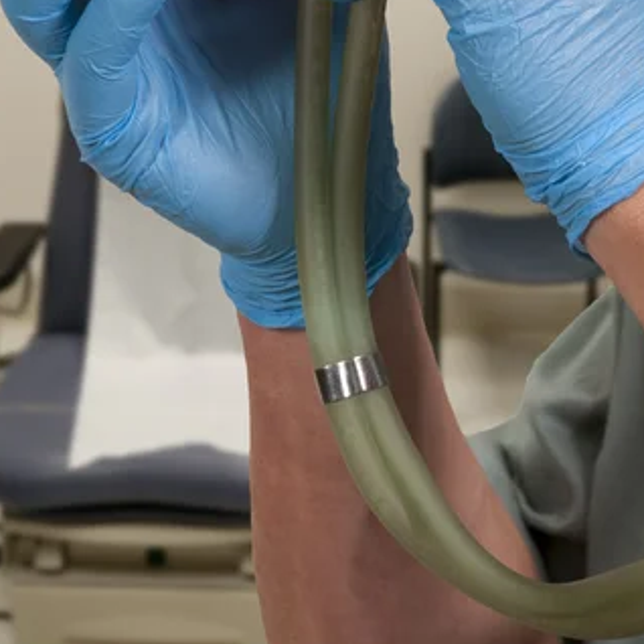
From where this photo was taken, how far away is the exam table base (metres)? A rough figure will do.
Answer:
3.3
